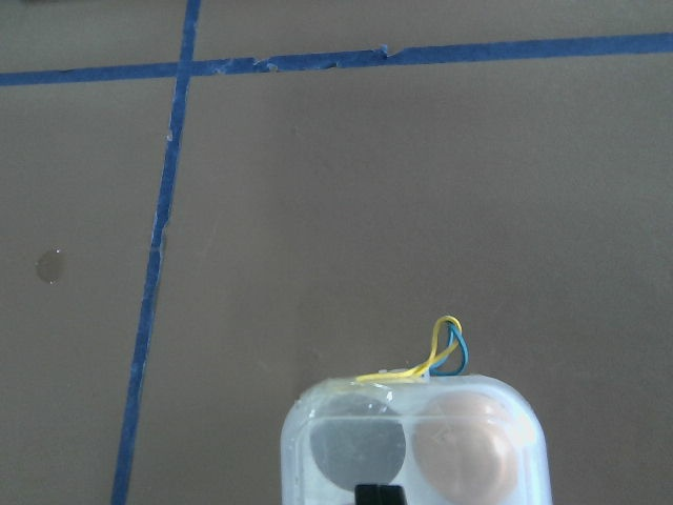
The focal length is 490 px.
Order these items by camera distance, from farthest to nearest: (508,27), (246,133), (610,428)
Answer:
(246,133) → (508,27) → (610,428)

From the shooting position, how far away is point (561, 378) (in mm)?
229

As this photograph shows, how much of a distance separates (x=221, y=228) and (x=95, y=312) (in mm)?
96

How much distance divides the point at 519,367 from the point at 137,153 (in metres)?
0.26

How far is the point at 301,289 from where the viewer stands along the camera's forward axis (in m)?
0.27

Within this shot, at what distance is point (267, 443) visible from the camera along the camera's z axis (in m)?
0.26

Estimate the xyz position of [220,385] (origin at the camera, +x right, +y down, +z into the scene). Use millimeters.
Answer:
(-65, 75, 271)

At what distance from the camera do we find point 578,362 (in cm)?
22.8

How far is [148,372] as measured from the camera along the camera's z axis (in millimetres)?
285

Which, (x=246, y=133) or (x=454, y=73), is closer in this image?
(x=454, y=73)

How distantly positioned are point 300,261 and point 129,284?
110 mm

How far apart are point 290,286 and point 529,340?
0.13 meters

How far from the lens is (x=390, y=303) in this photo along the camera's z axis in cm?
25.4

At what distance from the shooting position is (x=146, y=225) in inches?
11.84

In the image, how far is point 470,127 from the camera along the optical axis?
25.8 cm

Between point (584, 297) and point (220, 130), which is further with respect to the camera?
point (220, 130)

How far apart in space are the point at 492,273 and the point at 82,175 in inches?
10.44

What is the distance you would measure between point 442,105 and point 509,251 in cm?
8.7

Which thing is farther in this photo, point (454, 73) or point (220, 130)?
point (220, 130)

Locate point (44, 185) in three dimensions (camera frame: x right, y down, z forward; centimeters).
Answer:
(-19.9, -4.4, 32.9)

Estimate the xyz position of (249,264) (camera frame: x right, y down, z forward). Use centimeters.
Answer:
(-5.1, 0.8, 27.9)

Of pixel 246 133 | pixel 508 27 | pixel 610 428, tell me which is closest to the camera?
pixel 610 428

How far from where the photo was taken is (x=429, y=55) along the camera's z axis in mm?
270
